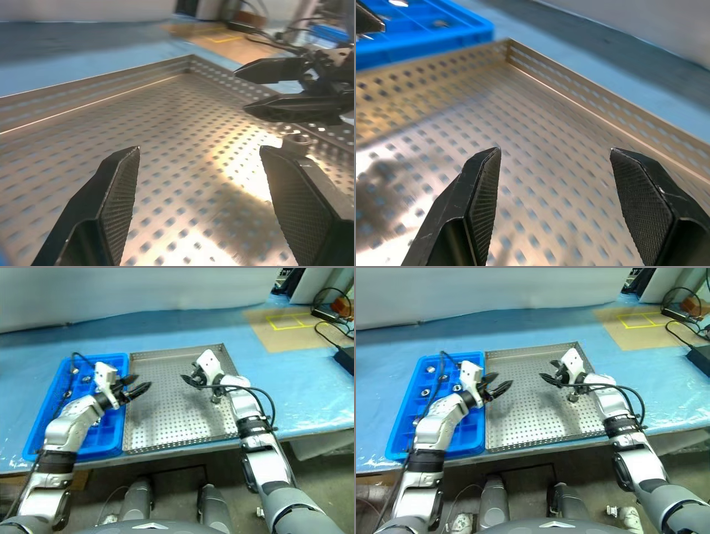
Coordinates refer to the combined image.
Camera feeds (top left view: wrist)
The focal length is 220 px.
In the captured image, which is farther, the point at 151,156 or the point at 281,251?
the point at 151,156

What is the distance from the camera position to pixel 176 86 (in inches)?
15.61

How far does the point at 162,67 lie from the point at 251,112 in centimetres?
24.9

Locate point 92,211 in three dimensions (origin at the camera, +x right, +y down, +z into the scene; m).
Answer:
(-0.024, 0.022, 0.061)

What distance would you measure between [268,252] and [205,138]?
14.9 cm

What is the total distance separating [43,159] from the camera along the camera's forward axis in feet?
0.69

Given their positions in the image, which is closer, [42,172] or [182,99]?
[42,172]

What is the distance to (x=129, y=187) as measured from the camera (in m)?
0.09

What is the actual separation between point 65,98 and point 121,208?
249 mm

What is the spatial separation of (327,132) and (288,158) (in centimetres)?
31.0

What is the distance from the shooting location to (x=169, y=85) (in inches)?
15.60

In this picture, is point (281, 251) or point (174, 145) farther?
point (174, 145)

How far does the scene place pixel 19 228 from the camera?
6.12 inches

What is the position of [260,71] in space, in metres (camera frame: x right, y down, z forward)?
(0.088, -0.066, 0.233)

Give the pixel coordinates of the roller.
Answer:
(299, 141)

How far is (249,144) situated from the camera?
0.29 m

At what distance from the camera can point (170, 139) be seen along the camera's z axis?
0.27 metres

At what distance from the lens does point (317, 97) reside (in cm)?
18.3
